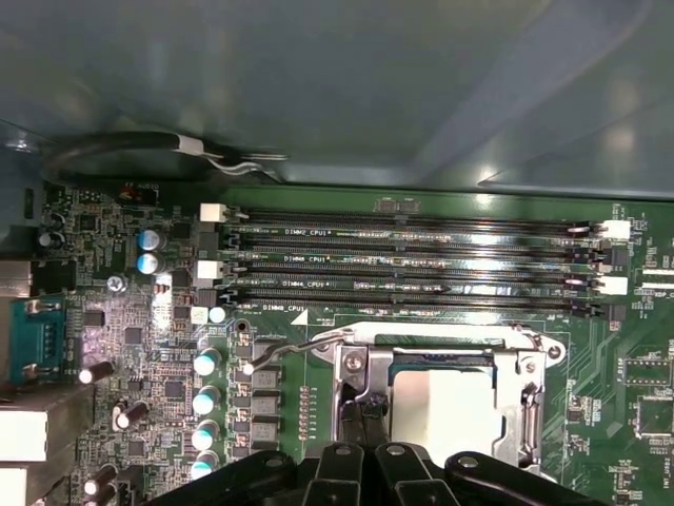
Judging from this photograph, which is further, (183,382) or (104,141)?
(183,382)

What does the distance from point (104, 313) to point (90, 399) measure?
34 millimetres

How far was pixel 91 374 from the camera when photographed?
0.506 ft

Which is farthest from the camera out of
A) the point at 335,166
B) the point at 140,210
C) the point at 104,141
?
the point at 140,210

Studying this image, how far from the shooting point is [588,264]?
16.2 centimetres

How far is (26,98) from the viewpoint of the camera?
0.088m

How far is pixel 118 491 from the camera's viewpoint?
0.156 meters

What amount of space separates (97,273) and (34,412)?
0.054m

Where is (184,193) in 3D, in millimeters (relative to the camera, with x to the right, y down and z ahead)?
(-60, -26, 166)

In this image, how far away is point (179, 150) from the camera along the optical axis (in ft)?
0.390

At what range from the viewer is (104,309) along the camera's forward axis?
0.544 ft

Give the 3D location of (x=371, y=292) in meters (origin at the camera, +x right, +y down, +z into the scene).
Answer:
(0.014, 0.013, 0.167)

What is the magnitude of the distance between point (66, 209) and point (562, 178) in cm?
18.8

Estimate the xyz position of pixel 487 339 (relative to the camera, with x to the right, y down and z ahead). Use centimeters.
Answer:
(6.1, 3.3, 16.7)

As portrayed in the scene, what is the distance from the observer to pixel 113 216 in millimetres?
165

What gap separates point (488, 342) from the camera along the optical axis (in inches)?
6.56

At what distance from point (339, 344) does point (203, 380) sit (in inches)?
2.23

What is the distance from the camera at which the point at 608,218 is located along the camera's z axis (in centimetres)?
17.0

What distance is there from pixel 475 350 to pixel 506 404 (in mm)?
24

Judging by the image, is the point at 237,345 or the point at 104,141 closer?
the point at 104,141

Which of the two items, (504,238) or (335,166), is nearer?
(335,166)

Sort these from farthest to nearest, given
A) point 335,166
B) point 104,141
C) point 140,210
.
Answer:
point 140,210
point 335,166
point 104,141

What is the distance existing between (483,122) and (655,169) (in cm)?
6.9
